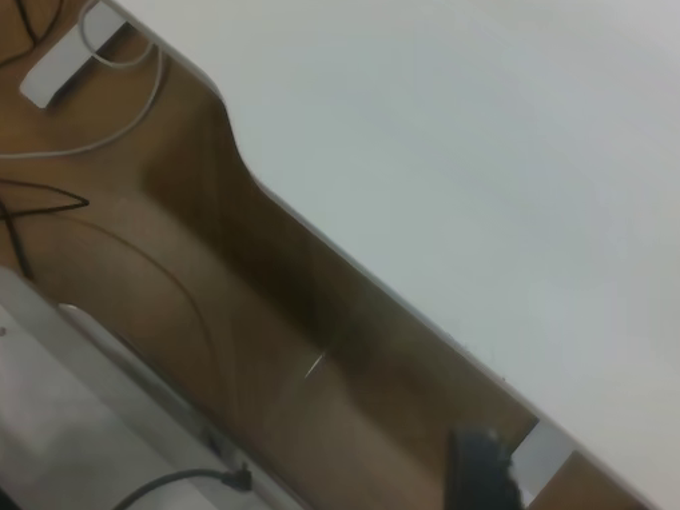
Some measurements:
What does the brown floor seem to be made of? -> It looks like wood or a smooth wood-like covering.
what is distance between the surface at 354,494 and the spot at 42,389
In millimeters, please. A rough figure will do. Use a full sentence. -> The distance of the surface at 354,494 from the spot at 42,389 is about 483 mm.
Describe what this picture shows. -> A tilted view looks down past the edge of a large white tabletop to a brown floor with some cables on it, with a grey piece of equipment or furniture at the lower left.
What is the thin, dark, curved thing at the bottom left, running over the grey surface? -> A black cable
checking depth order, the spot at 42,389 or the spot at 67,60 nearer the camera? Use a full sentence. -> Depth-wise, of the spot at 42,389 and the spot at 67,60, the nearer is the spot at 42,389.
